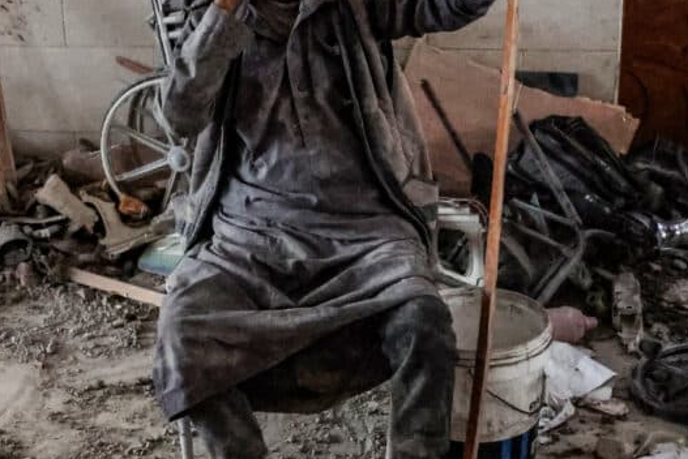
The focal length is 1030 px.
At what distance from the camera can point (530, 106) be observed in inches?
179

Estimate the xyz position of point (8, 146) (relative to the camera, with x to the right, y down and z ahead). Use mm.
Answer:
(-1543, -381, 4723)

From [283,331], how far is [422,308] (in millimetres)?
319

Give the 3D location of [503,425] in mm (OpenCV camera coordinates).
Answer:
(395, 488, 2575)

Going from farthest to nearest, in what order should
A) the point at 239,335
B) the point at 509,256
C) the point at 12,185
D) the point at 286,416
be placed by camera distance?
the point at 12,185 > the point at 509,256 > the point at 286,416 > the point at 239,335

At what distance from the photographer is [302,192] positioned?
2680mm

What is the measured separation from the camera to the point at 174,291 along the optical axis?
8.21 ft

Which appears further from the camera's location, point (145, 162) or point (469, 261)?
point (145, 162)

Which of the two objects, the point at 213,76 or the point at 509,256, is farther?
the point at 509,256

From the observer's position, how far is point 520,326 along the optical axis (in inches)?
107

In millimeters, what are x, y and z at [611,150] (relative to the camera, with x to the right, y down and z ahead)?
(1149, -340, 4451)

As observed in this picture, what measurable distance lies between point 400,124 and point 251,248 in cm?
53

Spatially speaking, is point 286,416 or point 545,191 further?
point 545,191

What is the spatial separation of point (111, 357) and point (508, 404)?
1693mm

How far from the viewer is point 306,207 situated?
267 centimetres

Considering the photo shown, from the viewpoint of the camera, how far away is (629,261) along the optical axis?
13.8 feet

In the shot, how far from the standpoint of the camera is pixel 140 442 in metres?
3.14

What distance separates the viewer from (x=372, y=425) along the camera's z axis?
3.20 m

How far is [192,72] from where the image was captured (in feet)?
8.04

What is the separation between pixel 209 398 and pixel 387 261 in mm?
545

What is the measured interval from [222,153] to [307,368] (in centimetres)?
66

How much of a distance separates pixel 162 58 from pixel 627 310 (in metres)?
2.29

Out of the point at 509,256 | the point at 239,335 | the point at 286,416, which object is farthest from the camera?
the point at 509,256
